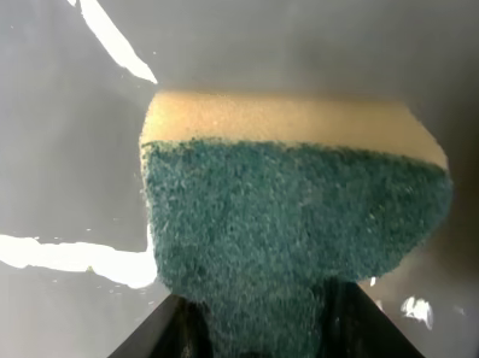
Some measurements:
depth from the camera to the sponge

It's roughly 72 millimetres from the lens.

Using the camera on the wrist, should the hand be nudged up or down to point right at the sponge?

I'd say up.

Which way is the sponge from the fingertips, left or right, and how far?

6 millimetres right.

